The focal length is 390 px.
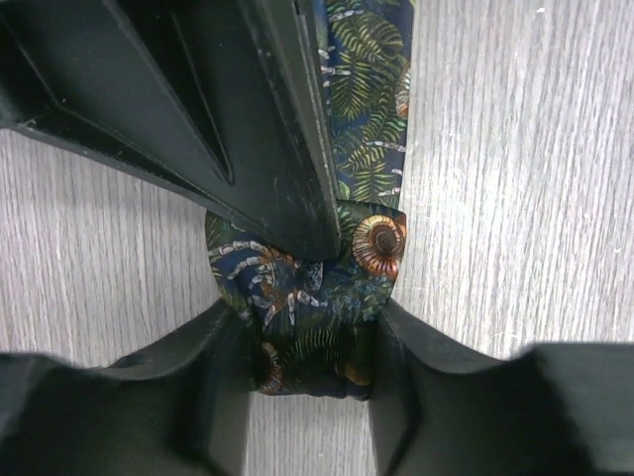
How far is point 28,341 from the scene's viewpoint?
170mm

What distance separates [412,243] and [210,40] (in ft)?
0.350

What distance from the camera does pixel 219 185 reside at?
9.7 centimetres

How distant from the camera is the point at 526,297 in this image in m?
0.153

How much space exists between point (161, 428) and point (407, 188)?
0.119 metres

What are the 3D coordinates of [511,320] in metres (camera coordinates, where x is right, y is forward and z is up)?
(0.078, 0.155, -0.032)

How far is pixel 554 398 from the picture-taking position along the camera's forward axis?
0.106 ft

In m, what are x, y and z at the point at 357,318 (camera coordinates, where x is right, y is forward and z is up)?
(0.012, 0.115, -0.023)

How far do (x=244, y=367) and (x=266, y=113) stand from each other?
0.221 ft

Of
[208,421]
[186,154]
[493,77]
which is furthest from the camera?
[493,77]

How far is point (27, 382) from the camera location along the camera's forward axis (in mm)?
32

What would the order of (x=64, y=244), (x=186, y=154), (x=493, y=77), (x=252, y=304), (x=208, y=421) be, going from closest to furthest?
(x=208, y=421)
(x=186, y=154)
(x=252, y=304)
(x=493, y=77)
(x=64, y=244)

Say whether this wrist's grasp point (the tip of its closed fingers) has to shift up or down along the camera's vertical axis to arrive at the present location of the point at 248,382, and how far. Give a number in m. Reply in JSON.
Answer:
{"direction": "down", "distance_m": 0.023}

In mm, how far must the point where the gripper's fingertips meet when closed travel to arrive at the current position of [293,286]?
34

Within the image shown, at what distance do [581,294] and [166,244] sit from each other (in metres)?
0.167

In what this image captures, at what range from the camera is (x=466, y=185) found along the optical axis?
0.484 ft

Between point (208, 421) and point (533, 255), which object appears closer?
point (208, 421)

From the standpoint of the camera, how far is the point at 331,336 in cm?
11.6

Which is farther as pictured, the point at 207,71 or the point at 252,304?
the point at 252,304

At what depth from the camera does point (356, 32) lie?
10.9 centimetres

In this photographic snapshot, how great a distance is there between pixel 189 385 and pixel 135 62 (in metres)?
0.062

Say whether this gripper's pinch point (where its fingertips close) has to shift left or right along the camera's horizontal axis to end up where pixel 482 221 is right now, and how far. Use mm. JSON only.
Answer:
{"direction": "right", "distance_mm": 67}

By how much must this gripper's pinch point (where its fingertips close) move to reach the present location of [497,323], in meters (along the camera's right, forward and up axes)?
(0.076, 0.006, -0.015)

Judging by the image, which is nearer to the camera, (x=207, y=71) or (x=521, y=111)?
(x=207, y=71)

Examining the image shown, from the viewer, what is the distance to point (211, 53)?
72 mm

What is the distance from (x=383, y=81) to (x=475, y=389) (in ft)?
0.299

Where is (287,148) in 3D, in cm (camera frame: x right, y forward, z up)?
(-0.7, 8.6, 2.0)
